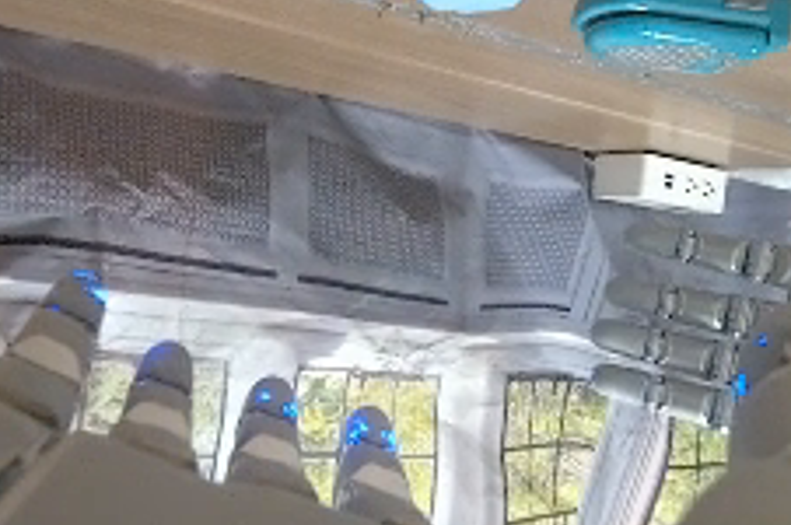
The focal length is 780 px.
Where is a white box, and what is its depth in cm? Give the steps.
Location: (677, 183)
Endpoints: (594, 175), (726, 190)
Size in the image = √((726 - 594)² + (190 - 175)²) = 133 px
True size ≈ 15.4 cm
Depth = focal length · true size / size in the image = 780 · 15.4 / 133 = 90.3 cm
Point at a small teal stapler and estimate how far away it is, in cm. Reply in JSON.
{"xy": [687, 8], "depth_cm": 32.4}
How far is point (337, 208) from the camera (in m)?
0.682
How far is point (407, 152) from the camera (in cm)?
74.6
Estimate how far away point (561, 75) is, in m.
0.539
